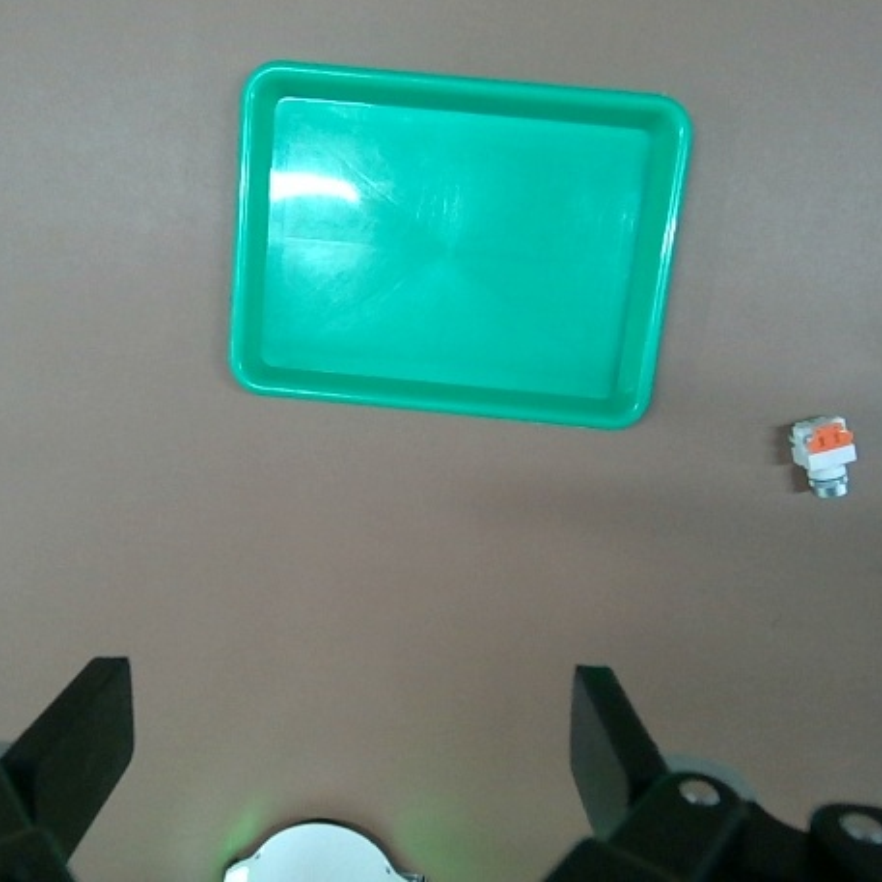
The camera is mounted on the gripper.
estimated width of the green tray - 33.5 cm
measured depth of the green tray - 59.8 cm
